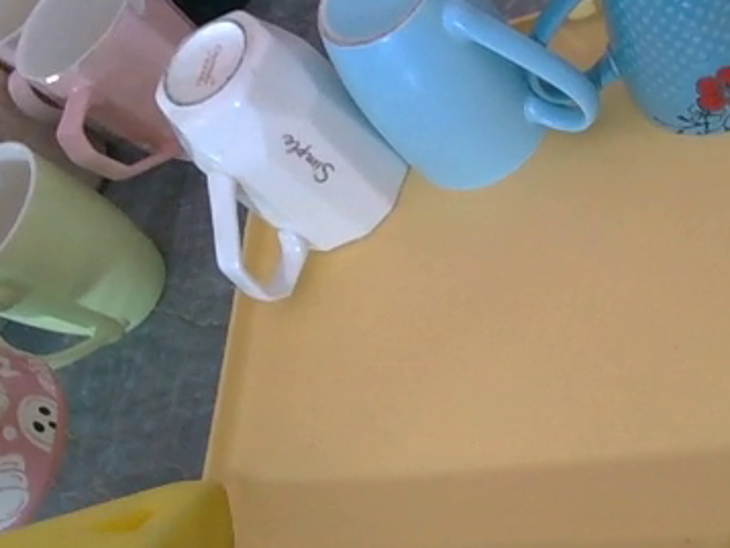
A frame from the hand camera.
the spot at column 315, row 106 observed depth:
36.0 cm.
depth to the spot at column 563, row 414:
32.3 cm.
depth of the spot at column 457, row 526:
32.9 cm.
